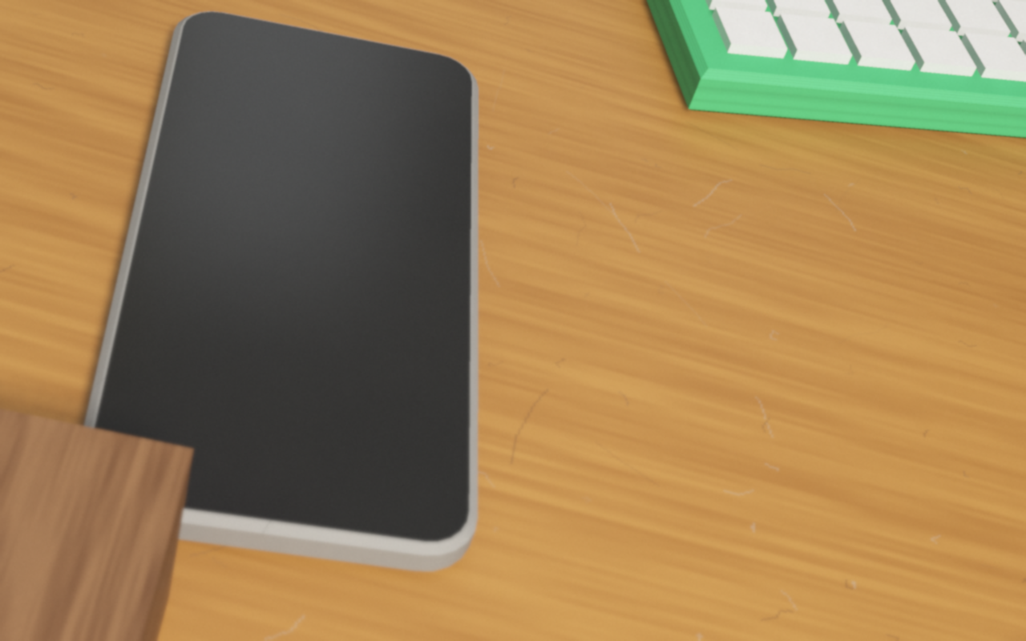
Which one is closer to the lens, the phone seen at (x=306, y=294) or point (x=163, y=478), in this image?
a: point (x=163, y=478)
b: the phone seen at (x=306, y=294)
a: point (x=163, y=478)
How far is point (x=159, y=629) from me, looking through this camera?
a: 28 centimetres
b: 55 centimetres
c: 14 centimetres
a: 28 centimetres
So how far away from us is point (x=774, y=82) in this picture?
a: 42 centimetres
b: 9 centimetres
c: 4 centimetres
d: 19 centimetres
a: 42 centimetres
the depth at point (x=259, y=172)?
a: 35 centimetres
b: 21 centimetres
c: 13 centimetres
a: 35 centimetres
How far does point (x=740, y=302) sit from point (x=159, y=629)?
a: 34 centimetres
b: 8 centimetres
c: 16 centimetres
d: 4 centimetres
c: 16 centimetres
